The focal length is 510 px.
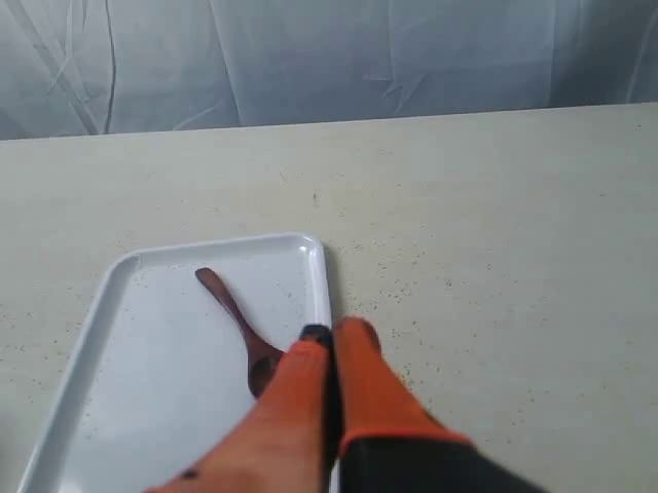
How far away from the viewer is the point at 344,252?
464 millimetres

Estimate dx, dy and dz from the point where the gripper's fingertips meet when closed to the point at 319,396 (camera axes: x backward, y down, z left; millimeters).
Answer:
(35, -5, 3)

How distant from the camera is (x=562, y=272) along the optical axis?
0.42m

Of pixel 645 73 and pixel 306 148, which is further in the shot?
pixel 645 73

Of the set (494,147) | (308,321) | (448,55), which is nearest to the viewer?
(308,321)

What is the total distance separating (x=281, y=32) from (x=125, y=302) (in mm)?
438

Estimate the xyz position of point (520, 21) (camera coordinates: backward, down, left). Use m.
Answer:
(-0.676, -0.269, -0.255)

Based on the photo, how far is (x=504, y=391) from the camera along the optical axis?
0.34 metres

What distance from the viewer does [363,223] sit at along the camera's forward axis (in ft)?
1.63

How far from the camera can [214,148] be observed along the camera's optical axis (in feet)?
2.10

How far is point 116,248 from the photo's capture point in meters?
0.49

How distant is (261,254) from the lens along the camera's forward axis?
467 millimetres

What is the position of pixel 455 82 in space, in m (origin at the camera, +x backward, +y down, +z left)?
(-0.731, -0.204, -0.184)

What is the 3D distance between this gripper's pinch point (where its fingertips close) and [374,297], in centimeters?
29.9

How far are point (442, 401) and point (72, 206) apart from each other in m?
0.44

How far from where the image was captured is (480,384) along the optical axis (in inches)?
13.59

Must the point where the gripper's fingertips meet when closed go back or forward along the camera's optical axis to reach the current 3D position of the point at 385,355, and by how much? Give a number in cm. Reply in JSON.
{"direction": "forward", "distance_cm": 24.9}

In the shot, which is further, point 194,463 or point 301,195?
point 301,195

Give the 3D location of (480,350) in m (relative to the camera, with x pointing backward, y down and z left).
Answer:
(-0.367, 0.091, -0.110)

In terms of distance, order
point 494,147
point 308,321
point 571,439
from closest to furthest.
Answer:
point 571,439 < point 308,321 < point 494,147

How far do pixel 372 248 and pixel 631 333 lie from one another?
21.0 centimetres

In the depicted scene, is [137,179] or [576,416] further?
[137,179]

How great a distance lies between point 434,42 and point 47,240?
0.53 m

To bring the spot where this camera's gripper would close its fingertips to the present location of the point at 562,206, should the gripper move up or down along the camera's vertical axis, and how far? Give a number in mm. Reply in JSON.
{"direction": "up", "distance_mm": 51}

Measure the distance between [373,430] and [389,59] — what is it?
0.70 m

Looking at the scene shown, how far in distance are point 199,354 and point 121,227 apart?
7.96 inches

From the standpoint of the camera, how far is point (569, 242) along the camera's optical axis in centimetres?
45.1
